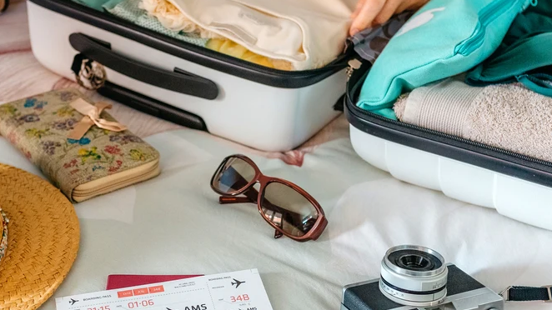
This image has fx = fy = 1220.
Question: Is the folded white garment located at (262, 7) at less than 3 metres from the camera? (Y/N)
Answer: Y

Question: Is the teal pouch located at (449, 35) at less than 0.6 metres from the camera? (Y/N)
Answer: N

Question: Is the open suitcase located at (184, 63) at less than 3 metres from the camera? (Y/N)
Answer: Y

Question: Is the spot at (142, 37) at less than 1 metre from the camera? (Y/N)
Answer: N

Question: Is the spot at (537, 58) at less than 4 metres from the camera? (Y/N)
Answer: Y

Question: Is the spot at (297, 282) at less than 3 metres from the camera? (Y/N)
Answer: Y

